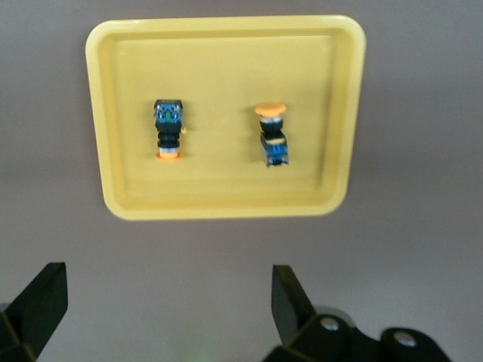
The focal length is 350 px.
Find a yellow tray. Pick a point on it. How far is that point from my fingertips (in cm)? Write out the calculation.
Where the fingertips would meet: pixel (173, 273), depth ≈ 16.4 cm
Yellow tray: pixel (225, 66), depth ≈ 44.8 cm
Ahead = object depth - fingertip depth = 44.8 - 16.4 = 28.4 cm
Right of the fingertips ≈ 4.8 cm
Down from the fingertips ≈ -16.3 cm
Distance = sqrt(ahead^2 + right^2 + down^2) = sqrt(28.4^2 + 4.8^2 + (-16.3)^2) = 33.1 cm
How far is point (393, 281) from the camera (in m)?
0.559
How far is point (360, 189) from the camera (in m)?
0.505
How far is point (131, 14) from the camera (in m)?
0.427
